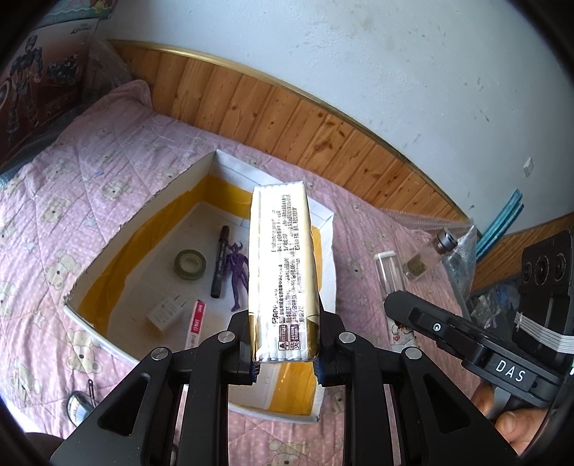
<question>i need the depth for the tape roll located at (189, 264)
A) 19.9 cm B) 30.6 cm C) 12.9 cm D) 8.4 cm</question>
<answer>B)</answer>
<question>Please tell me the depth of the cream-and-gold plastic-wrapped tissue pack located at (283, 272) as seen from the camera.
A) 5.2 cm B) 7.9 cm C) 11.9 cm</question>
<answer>B)</answer>
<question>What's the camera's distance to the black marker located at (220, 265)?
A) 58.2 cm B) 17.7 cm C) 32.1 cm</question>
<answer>C)</answer>
